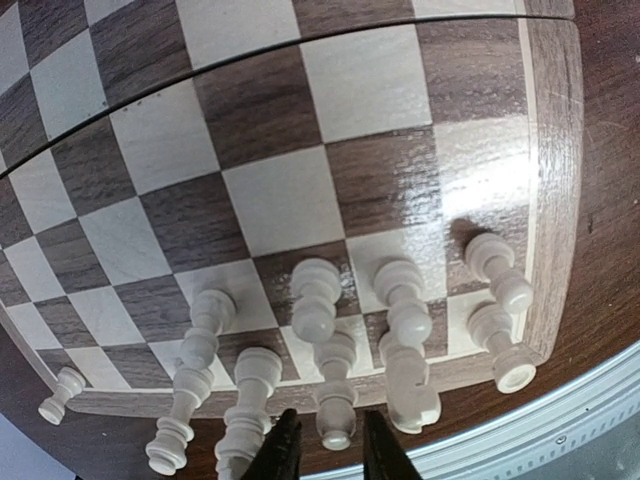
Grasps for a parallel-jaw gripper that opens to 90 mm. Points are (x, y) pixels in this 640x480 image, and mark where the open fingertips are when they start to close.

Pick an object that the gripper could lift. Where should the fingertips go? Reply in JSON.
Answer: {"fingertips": [[174, 322], [253, 306]]}

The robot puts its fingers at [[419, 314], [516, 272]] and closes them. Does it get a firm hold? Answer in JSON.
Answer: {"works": false, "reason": "blocked"}

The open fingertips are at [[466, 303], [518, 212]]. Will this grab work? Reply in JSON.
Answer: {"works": true}

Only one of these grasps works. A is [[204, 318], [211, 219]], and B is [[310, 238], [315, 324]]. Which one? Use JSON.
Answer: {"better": "B", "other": "misses"}

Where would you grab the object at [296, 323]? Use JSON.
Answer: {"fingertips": [[275, 314], [353, 249]]}

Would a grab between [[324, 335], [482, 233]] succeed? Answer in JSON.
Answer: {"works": false, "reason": "blocked"}

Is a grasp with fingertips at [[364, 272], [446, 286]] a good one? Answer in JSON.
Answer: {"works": true}

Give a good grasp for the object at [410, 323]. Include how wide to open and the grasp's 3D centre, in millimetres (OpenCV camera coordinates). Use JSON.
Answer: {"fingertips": [[358, 320], [445, 254]], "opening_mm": 35, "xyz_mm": [22, 12, 103]}

